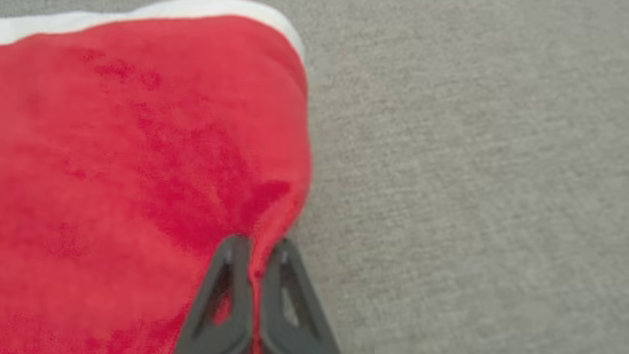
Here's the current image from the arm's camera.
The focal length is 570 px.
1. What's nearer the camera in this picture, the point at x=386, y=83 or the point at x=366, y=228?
Pretty sure it's the point at x=366, y=228.
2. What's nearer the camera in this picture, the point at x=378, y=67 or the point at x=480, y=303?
Pretty sure it's the point at x=480, y=303.
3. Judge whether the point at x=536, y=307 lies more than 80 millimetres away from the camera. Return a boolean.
True
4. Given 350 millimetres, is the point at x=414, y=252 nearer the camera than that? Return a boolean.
True
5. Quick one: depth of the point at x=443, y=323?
Depth: 132 millimetres.
